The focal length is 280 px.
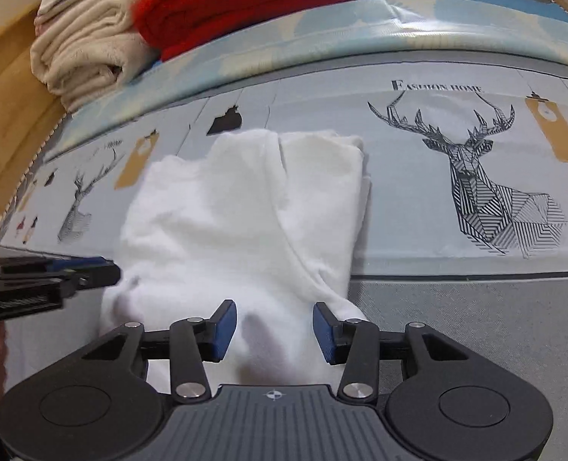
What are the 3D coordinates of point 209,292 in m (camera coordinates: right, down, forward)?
(-0.049, 0.040, 0.178)

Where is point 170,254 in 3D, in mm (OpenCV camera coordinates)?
(-90, 19, 213)

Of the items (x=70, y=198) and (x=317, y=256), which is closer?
(x=317, y=256)

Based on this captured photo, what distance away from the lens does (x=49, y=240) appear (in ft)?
1.39

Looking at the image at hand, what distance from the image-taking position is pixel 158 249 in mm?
221

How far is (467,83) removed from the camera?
0.28 metres

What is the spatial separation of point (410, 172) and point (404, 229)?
0.06m

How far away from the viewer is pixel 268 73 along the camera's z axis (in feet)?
1.39

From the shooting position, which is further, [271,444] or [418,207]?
[418,207]

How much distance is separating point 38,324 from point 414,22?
2.758ft

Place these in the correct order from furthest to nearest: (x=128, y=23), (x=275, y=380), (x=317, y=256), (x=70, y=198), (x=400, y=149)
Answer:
1. (x=128, y=23)
2. (x=70, y=198)
3. (x=400, y=149)
4. (x=317, y=256)
5. (x=275, y=380)

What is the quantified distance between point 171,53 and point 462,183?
2.551 feet

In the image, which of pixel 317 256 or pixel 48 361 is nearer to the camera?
pixel 317 256

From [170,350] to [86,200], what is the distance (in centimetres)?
48.8

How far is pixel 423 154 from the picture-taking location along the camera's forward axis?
0.811ft

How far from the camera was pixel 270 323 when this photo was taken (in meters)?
0.16

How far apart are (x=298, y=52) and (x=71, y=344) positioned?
549 mm

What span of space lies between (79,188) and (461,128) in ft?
2.10

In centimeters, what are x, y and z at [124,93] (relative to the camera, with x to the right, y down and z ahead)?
(-45.7, -40.5, 66.4)

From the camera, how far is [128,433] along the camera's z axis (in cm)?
3.8

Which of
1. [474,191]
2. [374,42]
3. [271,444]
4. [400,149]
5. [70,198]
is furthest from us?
[70,198]

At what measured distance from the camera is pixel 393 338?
0.285ft

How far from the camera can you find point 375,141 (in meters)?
0.27
